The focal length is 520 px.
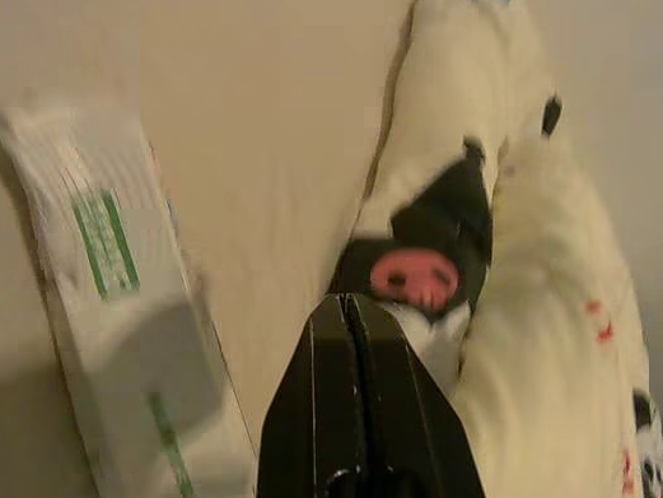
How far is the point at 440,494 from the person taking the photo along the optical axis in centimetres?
6.4

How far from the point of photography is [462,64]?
41.8 cm

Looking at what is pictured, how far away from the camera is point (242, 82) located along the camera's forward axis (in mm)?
218

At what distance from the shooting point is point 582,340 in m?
0.267

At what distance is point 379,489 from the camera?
7.0 cm

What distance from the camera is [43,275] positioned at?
134 mm

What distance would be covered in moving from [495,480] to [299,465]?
0.538 feet

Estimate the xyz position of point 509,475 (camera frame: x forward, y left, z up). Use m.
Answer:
(0.208, -0.070, -0.089)

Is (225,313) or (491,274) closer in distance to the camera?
(225,313)

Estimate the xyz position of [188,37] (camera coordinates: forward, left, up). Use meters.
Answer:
(0.192, 0.054, 0.079)

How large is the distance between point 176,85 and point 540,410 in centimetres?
19.7

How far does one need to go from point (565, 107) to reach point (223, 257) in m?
0.694

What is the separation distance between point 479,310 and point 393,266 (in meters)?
0.046

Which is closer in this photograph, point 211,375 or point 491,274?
point 211,375

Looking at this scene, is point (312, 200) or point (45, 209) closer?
point (45, 209)

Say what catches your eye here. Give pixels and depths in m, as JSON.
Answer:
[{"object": "white packet", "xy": [125, 325], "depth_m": 0.141}, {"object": "cream plush toy", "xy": [470, 238], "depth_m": 0.283}]

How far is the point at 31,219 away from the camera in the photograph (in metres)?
0.132

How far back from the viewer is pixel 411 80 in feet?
1.239
